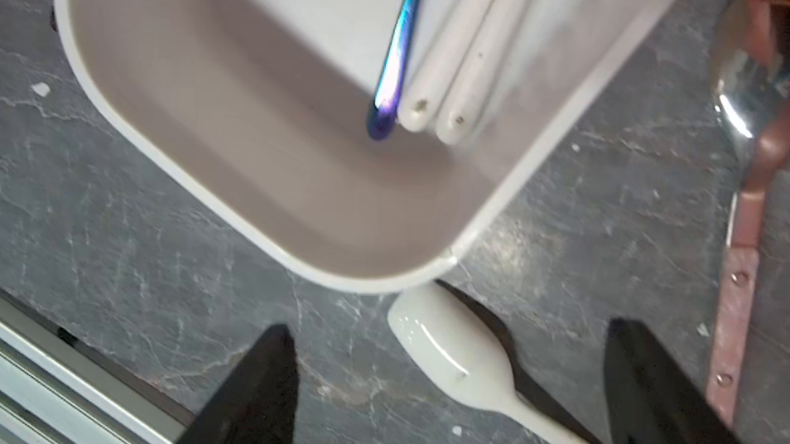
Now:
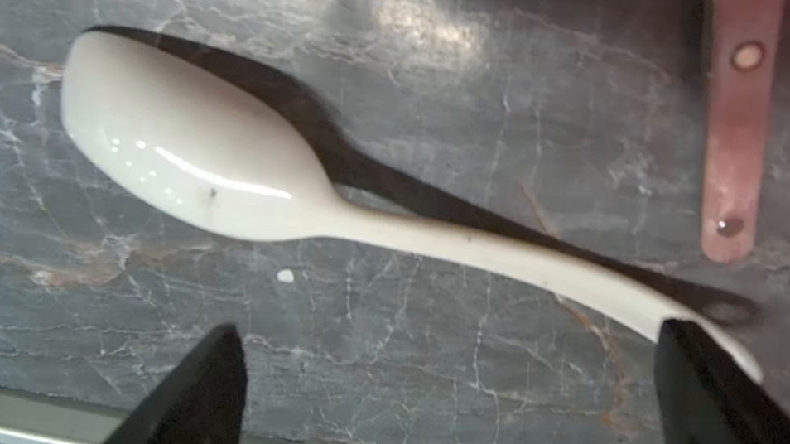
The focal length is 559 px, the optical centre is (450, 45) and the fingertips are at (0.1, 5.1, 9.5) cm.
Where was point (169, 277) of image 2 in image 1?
[392, 412]
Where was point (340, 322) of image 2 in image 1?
out of view
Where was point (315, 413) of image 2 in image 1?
out of view
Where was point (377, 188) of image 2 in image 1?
[526, 393]
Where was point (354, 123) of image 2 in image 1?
[526, 355]
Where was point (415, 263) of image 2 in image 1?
out of view
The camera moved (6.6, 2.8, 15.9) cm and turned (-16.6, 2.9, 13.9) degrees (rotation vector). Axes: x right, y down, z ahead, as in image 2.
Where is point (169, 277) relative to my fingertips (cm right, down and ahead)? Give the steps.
Match in image 1: (392, 412)
Lens distortion: small
With the camera's turn undone = (392, 412) rotated by (16.6, -2.9, -13.9) degrees = (433, 220)
Shift in x = 433 − 169 = 264 px
Pixels from centre = 433 − 450 = -17 px
Depth = (focal length × move right − pixels from centre × move ahead) / shift = (559 × 6.6 − (-17) × 15.9) / 264 = (3689.4 − (-270.3)) / 264 = 3959.7 / 264 = 15.0 cm
Right of the camera ≈ -7.6 cm
Down from the camera ≈ 5.8 cm
Offset = (right, down, depth) − fingertips = (-7.6, 5.8, 15.0) − (0.1, 5.1, 9.5) = (-7.7, 0.7, 5.5) cm
Would closing now pinch that exact spot? no
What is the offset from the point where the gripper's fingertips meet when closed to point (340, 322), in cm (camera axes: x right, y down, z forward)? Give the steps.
Match in image 1: out of view, so can't triangulate
Depth by eye ≈ 16.3 cm
Right of the camera ≈ -3.2 cm
Down from the camera ≈ 7.6 cm
Offset = (right, down, depth) − fingertips = (-3.2, 7.6, 16.3) − (0.1, 5.1, 9.5) = (-3.3, 2.5, 6.8) cm
Would closing now pinch that exact spot? no
